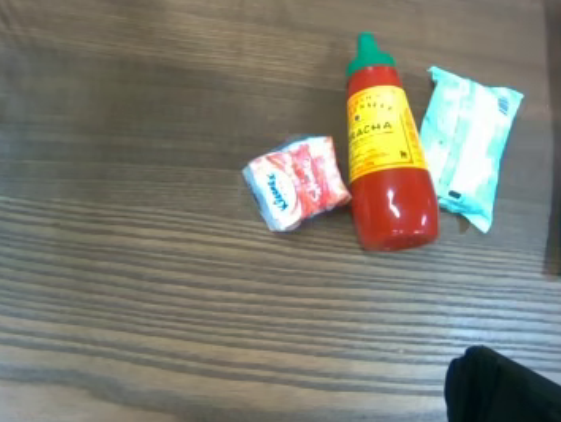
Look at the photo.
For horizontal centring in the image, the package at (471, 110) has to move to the left.
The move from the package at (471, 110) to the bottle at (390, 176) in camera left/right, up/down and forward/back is 8.4 centimeters to the left, 5.6 centimeters down and 5.1 centimeters back.
